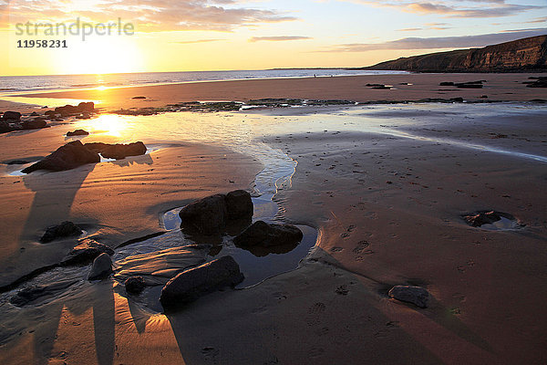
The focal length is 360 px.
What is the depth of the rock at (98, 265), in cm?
422.3
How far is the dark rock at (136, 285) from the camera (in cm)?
394.1
